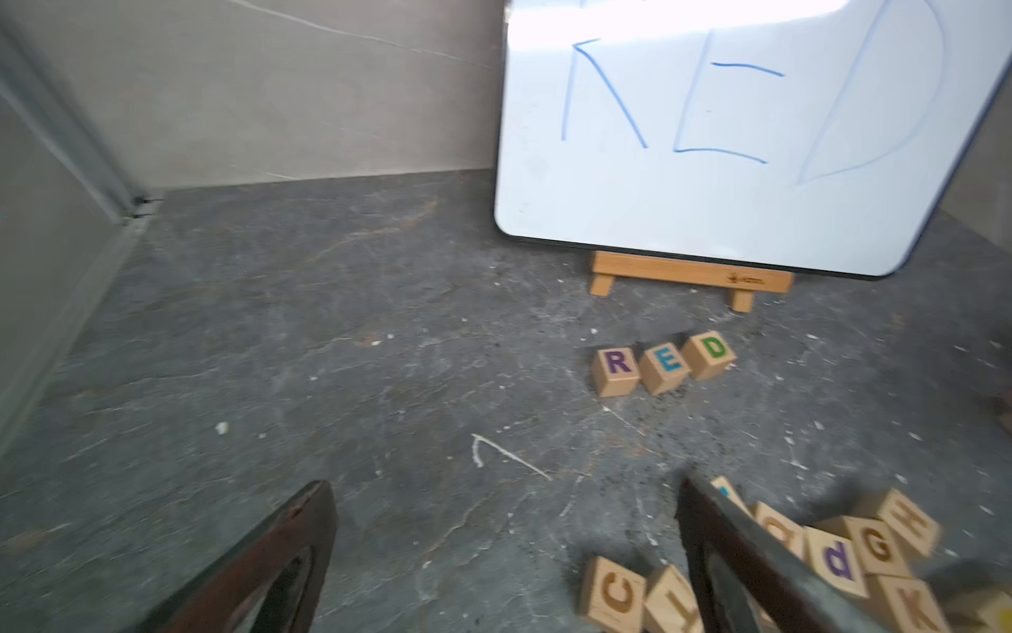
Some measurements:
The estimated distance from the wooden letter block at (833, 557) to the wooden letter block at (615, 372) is 17.2 cm.
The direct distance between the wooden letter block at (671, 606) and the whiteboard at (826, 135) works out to 38.2 cm.
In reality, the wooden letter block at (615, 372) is 4.0 cm wide.
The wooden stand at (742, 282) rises 5.3 cm from the floor.
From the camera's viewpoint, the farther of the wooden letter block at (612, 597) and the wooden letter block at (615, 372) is the wooden letter block at (615, 372).
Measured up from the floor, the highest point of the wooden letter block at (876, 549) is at 3.0 cm.
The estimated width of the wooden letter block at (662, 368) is 3.7 cm.
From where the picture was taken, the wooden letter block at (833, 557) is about 23.1 cm away.
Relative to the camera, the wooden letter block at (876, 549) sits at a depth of 23.7 cm.
